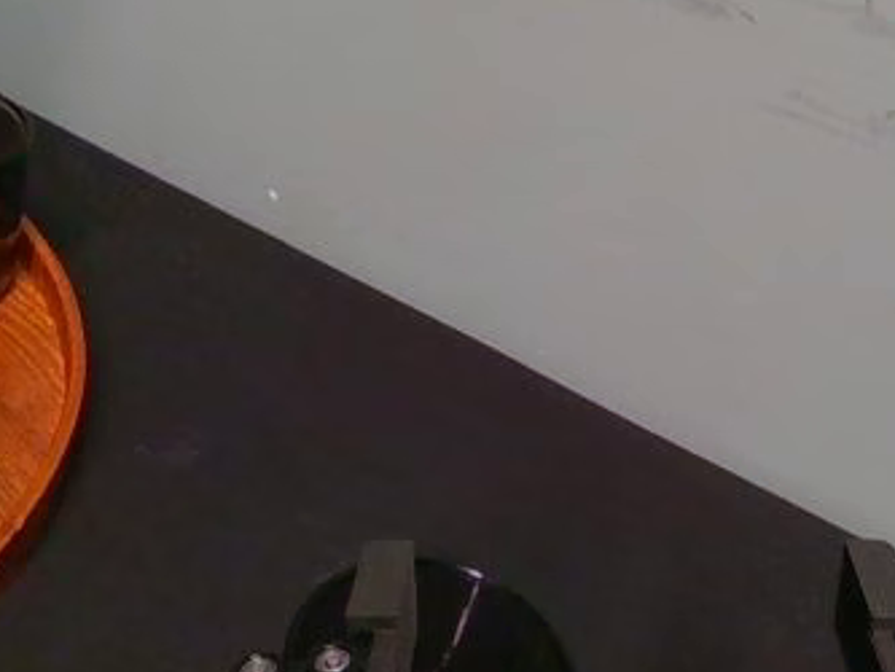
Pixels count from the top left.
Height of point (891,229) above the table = 11.9 cm
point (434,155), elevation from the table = 6.5 cm
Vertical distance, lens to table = 23.8 cm
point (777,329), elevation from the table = 6.2 cm
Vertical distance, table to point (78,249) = 0.0 cm
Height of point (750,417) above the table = 2.2 cm
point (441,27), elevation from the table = 11.5 cm
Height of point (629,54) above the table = 13.7 cm
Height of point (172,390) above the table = 0.0 cm
